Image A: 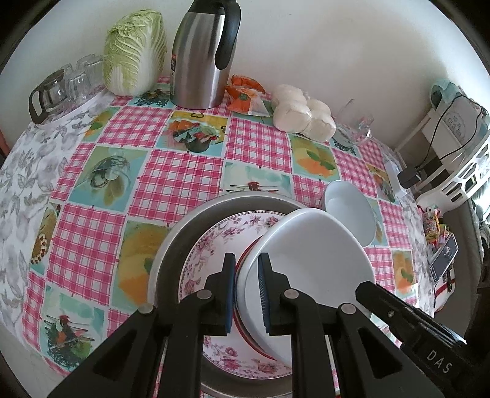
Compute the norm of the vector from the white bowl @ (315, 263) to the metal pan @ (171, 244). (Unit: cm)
13.2cm

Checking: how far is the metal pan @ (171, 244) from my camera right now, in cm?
16.2cm

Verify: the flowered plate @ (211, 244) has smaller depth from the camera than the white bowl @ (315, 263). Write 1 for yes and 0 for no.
0

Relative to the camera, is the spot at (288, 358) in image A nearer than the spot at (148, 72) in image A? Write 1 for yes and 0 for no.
1

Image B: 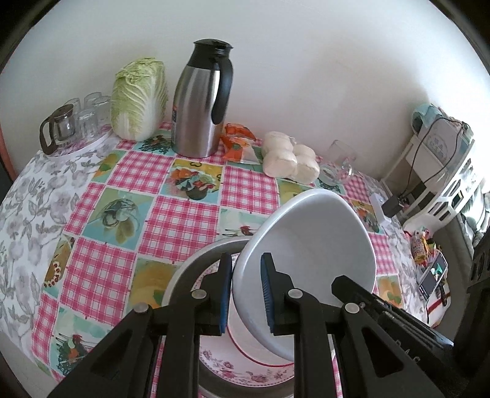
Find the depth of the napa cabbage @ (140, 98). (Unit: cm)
30.3cm

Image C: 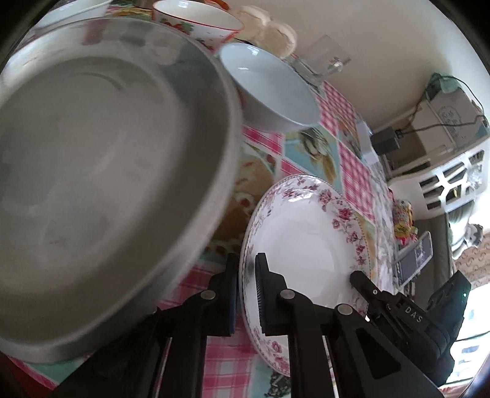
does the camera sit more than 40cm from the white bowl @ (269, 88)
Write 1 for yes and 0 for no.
0

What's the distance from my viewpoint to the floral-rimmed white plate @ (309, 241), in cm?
17.2cm

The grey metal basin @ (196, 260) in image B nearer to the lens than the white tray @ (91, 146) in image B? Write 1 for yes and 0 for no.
1

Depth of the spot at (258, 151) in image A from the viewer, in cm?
32.9cm

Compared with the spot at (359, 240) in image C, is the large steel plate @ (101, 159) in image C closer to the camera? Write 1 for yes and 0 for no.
1

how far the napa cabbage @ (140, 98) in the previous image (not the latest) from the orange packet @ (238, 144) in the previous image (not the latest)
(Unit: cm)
25.6cm

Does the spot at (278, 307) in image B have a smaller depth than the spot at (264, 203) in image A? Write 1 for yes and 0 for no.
1

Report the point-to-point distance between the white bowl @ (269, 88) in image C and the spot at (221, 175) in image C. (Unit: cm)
15.8cm

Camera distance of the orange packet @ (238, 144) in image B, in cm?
42.7cm

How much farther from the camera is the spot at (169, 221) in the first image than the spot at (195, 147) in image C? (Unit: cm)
13.7cm

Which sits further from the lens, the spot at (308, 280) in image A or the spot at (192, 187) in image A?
The spot at (192, 187) in image A

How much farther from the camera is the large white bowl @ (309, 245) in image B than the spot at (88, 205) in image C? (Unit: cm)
7.7cm

